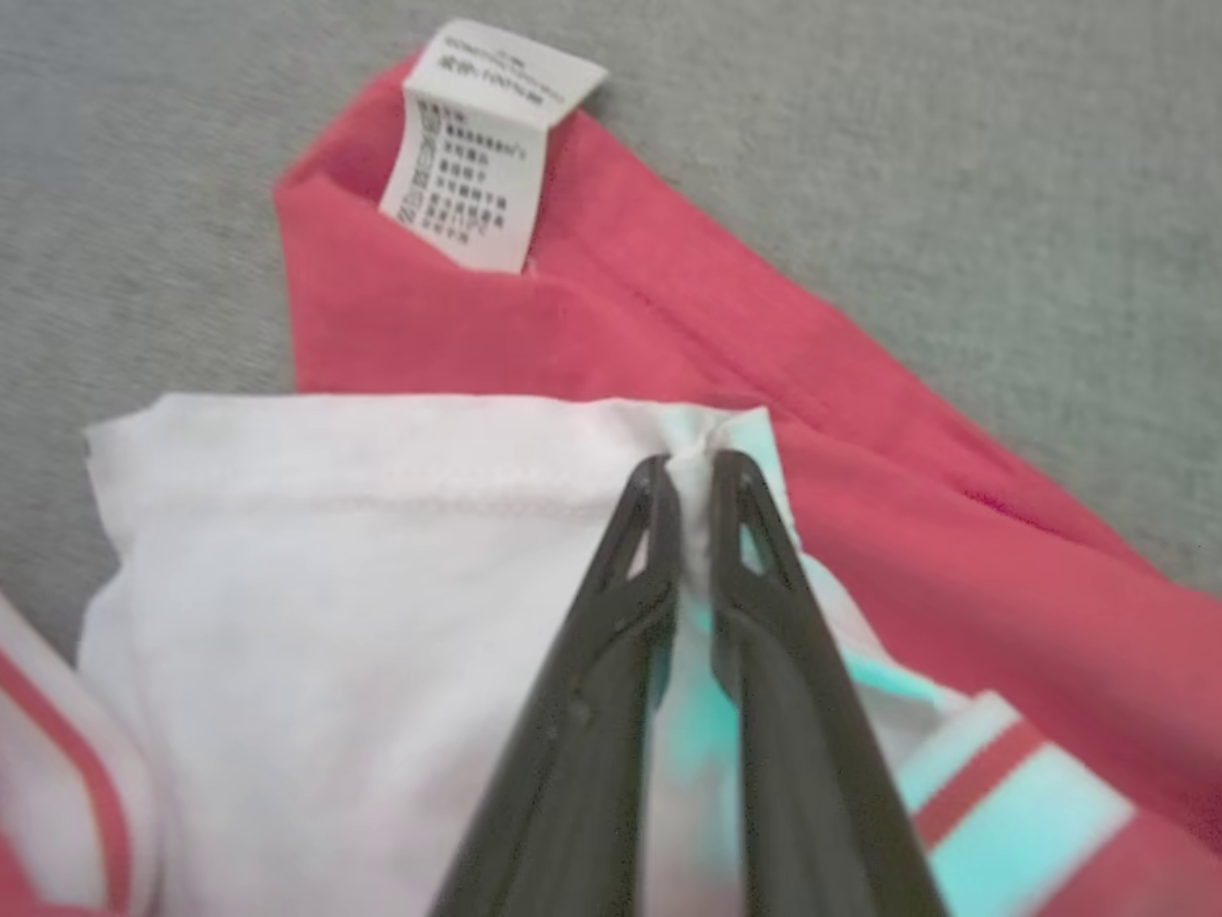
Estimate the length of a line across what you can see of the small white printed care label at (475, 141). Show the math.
Physical span ≈ 2.5 cm
Endpoints: (405, 111), (543, 171)
Span in the image = √((543 − 405)² + (171 − 111)²) = 150 px
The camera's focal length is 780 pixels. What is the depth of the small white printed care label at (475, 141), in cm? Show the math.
Distance from the camera = focal length × physical span ÷ span in the image = 780 × 2.5 ÷ 150 = 13.0 cm
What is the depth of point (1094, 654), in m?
0.097
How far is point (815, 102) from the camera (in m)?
0.143
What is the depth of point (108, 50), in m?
0.166
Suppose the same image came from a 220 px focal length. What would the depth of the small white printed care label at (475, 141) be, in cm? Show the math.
Distance from the camera = focal length × physical span ÷ span in the image = 220 × 2.5 ÷ 150 = 3.7 cm
